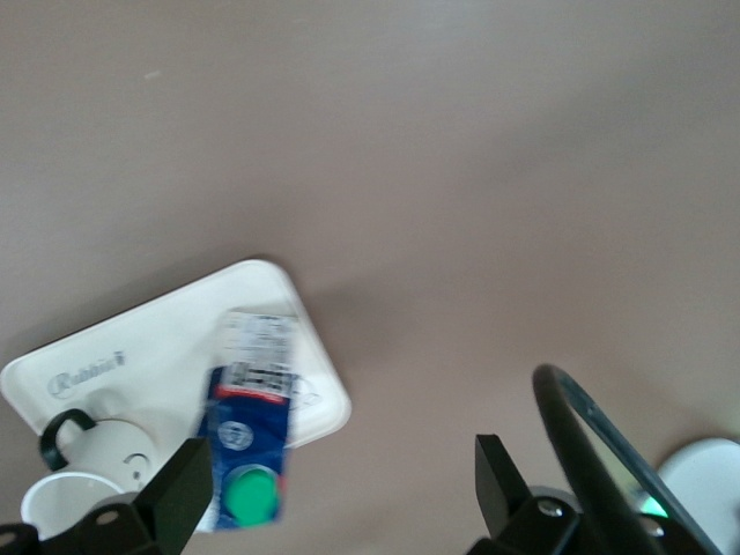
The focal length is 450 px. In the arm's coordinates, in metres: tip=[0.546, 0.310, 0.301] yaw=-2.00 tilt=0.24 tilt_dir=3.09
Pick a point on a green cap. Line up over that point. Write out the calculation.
Green cap: pixel (250, 496)
Where the gripper would land: (330, 238)
Error right in the picture ≈ -0.065 m
Error up in the picture ≈ -0.136 m
Picture right, in the arm's axes = (cos(yaw), sin(yaw)) = (cos(-2.00), sin(-2.00)) = (-0.416, -0.909)
Picture up, in the arm's axes = (-sin(yaw), cos(yaw)) = (0.909, -0.416)
Move = error right × picture right + error up × picture up = -0.065 × (-0.416, -0.909) + (-0.136) × (0.909, -0.416) = (-0.097, 0.116) m
Goal = tip + move = (0.546, 0.310) + (-0.097, 0.116) = (0.449, 0.426) m
Distance to move = √((-0.097)² + 0.116²) = 0.151 m
Lined up before the move (within 0.02 m)? 0.151 ≥ 0.02, so no
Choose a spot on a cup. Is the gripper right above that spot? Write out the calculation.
Cup: pixel (106, 461)
Where the gripper would land: (330, 238)
Error right in the picture ≈ -0.221 m
Error up in the picture ≈ -0.188 m
Picture right, in the arm's axes = (cos(yaw), sin(yaw)) = (cos(-2.00), sin(-2.00)) = (-0.416, -0.909)
Picture up, in the arm's axes = (-sin(yaw), cos(yaw)) = (0.909, -0.416)
Move = error right × picture right + error up × picture up = -0.221 × (-0.416, -0.909) + (-0.188) × (0.909, -0.416) = (-0.079, 0.279) m
Goal = tip + move = (0.546, 0.310) + (-0.079, 0.279) = (0.467, 0.589) m
Distance to move = √((-0.079)² + 0.279²) = 0.290 m
Lined up (within 0.02 m)? 0.290 ≥ 0.02, so no
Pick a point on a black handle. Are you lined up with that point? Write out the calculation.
Black handle: pixel (52, 456)
Where the gripper would land: (330, 238)
Error right in the picture ≈ -0.262 m
Error up in the picture ≈ -0.172 m
Picture right, in the arm's axes = (cos(yaw), sin(yaw)) = (cos(-2.00), sin(-2.00)) = (-0.416, -0.909)
Picture up, in the arm's axes = (-sin(yaw), cos(yaw)) = (0.909, -0.416)
Move = error right × picture right + error up × picture up = -0.262 × (-0.416, -0.909) + (-0.172) × (0.909, -0.416) = (-0.047, 0.310) m
Goal = tip + move = (0.546, 0.310) + (-0.047, 0.310) = (0.499, 0.620) m
Distance to move = √((-0.047)² + 0.310²) = 0.314 m
Lined up (within 0.02 m)? 0.314 ≥ 0.02, so no
